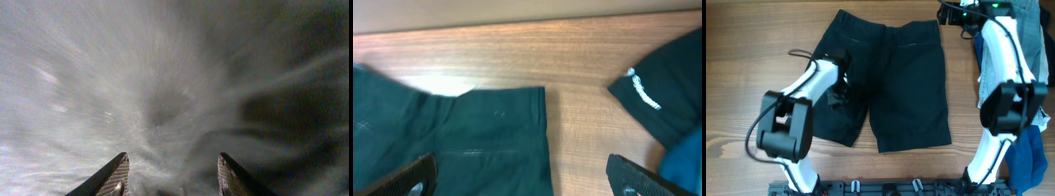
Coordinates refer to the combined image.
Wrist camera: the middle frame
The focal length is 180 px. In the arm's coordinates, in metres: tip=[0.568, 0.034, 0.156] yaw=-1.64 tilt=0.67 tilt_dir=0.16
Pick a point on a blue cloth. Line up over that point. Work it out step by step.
Blue cloth: pixel (685, 158)
Where the gripper would land: (546, 146)
Offset right in the image: about 0.159 m
Offset up in the image: about -0.009 m
Image right, in the arm's axes = (cos(yaw), sin(yaw)) = (cos(-1.64), sin(-1.64)) = (-0.069, -0.998)
Image up, in the arm's axes = (-sin(yaw), cos(yaw)) = (0.998, -0.069)
Move = offset right * image right + offset up * image up = 0.159 * (-0.069, -0.998) + (-0.009) * (0.998, -0.069) = (-0.020, -0.158) m
New position = tip + move = (0.568, 0.034) + (-0.020, -0.158) = (0.548, -0.124) m
Length of the move = sqrt((-0.020)^2 + (-0.158)^2) = 0.159 m
Lined up before the move (within 0.02 m)? 0.159 >= 0.02, so no
